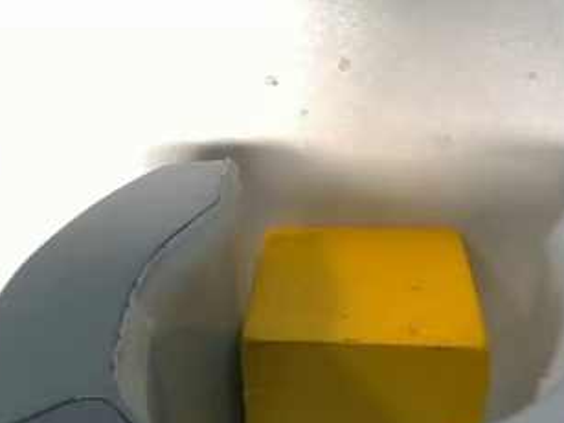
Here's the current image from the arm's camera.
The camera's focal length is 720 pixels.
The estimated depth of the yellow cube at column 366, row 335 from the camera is 11.8 centimeters.
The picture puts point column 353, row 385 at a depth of 12.0 centimeters.
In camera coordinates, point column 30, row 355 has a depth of 8.0 centimeters.
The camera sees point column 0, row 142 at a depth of 15.0 centimeters.
